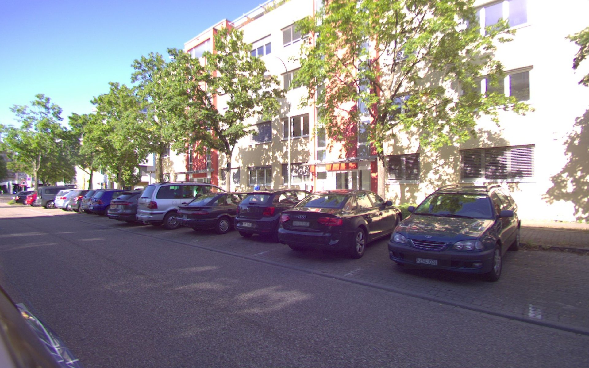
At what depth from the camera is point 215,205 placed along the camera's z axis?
400 inches

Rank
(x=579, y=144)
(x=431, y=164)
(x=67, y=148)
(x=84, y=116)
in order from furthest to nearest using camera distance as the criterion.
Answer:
(x=67, y=148)
(x=84, y=116)
(x=431, y=164)
(x=579, y=144)

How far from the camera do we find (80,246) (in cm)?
811

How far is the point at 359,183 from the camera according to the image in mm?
18564

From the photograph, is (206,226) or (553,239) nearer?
(553,239)

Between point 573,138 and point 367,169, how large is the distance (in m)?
9.03

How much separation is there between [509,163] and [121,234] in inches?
649

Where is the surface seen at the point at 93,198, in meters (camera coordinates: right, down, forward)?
(-10.85, 0.83, 16.92)

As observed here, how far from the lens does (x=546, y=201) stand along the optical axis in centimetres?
1300

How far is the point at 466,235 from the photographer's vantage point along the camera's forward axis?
4.75 meters

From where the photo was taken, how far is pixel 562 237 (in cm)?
762

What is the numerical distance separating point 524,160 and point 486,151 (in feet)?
4.86

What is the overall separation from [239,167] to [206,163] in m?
4.59

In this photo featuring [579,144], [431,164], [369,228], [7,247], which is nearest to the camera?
[369,228]

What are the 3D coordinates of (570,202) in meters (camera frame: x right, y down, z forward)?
(11.46, 0.77, 12.52)

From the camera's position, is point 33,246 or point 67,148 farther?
point 67,148

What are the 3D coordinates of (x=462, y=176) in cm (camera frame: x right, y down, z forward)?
(860, -33, 1530)

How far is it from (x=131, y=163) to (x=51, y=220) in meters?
21.5

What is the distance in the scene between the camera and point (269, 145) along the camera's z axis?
24040mm

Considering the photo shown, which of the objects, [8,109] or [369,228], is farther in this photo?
[8,109]

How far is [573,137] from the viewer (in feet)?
40.9

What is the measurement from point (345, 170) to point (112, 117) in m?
27.6

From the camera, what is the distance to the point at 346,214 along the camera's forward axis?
609 centimetres
